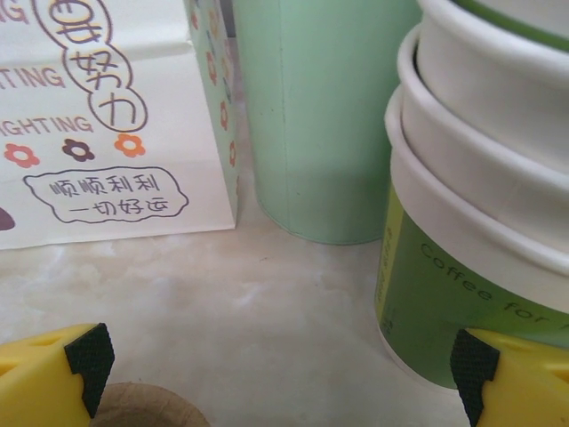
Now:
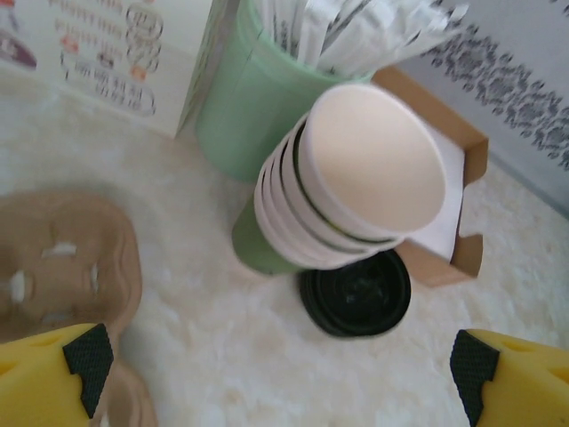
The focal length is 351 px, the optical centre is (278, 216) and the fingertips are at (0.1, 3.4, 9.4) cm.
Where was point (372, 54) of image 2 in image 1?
out of view
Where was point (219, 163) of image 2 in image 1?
[314, 232]
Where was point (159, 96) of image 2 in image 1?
[181, 172]
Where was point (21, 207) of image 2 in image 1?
out of view
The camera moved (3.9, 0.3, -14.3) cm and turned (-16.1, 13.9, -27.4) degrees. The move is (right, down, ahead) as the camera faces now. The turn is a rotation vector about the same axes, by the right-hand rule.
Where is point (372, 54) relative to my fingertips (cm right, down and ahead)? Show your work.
Same point in image 1: out of view, so can't triangulate
Depth ≈ 18.9 cm
Right of the camera = (x - centre x) * depth / focal length = (372 - 278) * 18.9 / 351 = 5.1 cm
Down from the camera = (y - centre y) * depth / focal length = (54 - 216) * 18.9 / 351 = -8.7 cm
Offset = (right, down, depth) - fingertips = (5.1, -8.7, 18.9) - (0.1, 3.4, 9.4) = (5.0, -12.1, 9.5) cm
Between the fingers? no
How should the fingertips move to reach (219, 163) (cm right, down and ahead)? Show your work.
Same point in image 1: (314, 232)
Lens distortion: small
Corrected for the turn = (314, 232) rotated by (16.1, -13.9, 27.4) degrees = (243, 130)
Shift in y = 130 - 163 = -33 px
Pixels from centre = 130 - 216 = -86 px
Depth = (focal length * move down - pixels from centre * move ahead) / shift = (351 * 0.3 - (-86) * (-14.3)) / (-33) = (105.3 - 1229.8) / (-33) = -1124.5 / (-33) = 34.1 cm
Right of the camera = (x - centre x) * depth / focal length = (219 - 278) * 34.1 / 351 = -5.7 cm
Down from the camera = (y - centre y) * depth / focal length = (163 - 216) * 34.1 / 351 = -5.1 cm
Offset = (right, down, depth) - fingertips = (-5.7, -5.1, 34.1) - (0.1, 3.4, 9.4) = (-5.8, -8.5, 24.7) cm
Between the fingers? no
